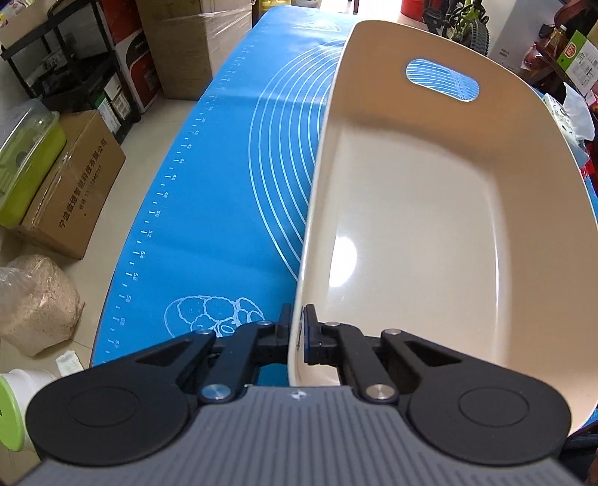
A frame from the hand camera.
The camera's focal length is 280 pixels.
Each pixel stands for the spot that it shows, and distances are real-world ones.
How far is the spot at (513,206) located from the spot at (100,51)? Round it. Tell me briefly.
Just about 109 cm.
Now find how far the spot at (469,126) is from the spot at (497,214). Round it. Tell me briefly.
Somewhere around 10 cm.
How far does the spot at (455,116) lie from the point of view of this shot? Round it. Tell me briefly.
Roughly 24 cm.
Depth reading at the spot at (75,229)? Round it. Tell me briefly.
59 cm, roughly.
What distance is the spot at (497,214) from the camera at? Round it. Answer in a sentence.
It's roughly 24 cm from the lens.
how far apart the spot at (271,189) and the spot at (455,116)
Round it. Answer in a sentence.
It's about 21 cm.
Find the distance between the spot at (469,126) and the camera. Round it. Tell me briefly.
Estimated at 24 cm.
